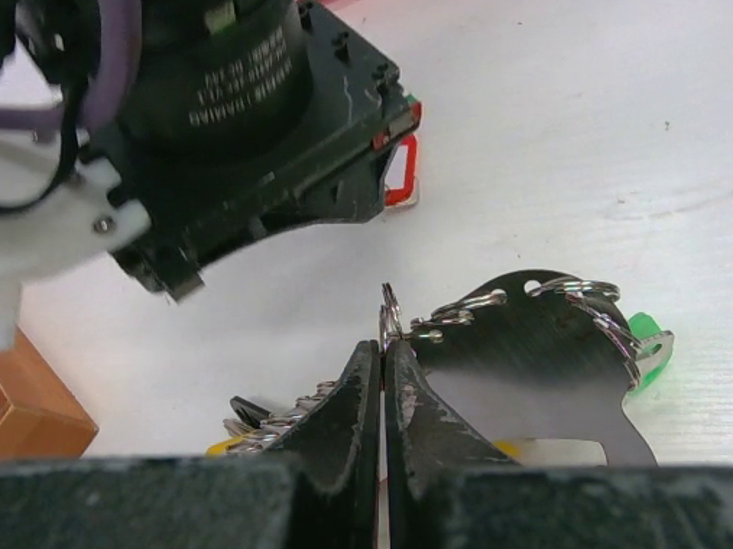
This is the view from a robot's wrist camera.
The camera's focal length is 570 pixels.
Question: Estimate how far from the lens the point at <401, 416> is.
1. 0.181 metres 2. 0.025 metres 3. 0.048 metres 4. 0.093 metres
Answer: 4

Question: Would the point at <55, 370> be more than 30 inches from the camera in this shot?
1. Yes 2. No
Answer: 2

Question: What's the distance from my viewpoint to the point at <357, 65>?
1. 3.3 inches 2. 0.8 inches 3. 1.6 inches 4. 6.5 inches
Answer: 4

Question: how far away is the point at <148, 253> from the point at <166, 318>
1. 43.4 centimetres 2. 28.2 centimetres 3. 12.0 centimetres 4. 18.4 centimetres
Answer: 4

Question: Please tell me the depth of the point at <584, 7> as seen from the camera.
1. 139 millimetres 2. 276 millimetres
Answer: 2

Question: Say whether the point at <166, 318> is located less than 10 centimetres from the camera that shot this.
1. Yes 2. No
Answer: 2

